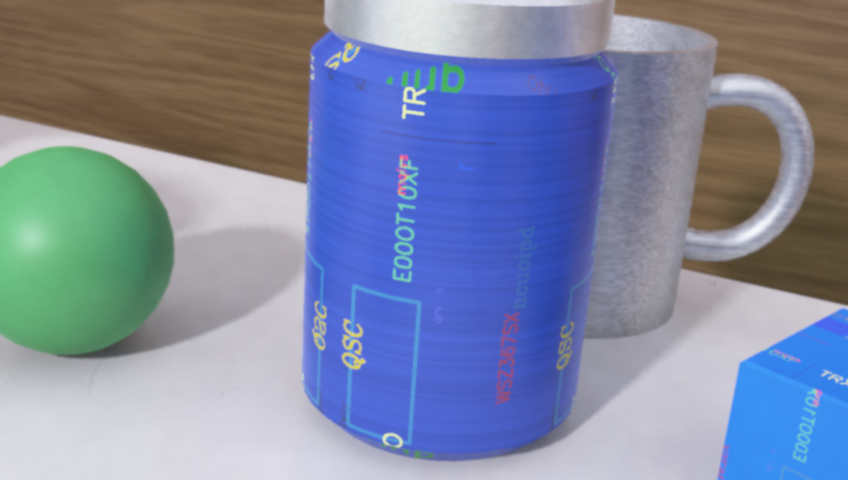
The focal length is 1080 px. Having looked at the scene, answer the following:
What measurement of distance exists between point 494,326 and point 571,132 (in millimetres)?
47

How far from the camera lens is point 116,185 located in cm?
28.2

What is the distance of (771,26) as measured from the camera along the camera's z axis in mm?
665

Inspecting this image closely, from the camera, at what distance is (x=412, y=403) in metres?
0.251

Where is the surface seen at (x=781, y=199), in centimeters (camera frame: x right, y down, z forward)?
(11.3, -1.3, 34.4)

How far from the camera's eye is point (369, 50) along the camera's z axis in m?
0.235

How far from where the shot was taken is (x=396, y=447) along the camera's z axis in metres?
0.257

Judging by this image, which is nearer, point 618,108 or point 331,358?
point 331,358

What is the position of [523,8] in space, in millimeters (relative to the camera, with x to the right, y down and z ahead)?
(20, -47, 222)

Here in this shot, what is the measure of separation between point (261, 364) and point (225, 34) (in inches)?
23.01

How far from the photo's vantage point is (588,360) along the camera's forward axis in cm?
31.9

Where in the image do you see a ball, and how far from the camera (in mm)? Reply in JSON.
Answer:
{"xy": [79, 250], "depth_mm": 271}

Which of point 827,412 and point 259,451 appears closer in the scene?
point 827,412

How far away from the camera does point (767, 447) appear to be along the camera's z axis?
242mm

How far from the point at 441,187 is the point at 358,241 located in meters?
0.025

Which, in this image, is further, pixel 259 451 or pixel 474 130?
pixel 259 451

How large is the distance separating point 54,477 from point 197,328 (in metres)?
0.082

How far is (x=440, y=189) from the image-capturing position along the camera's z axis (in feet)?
0.762
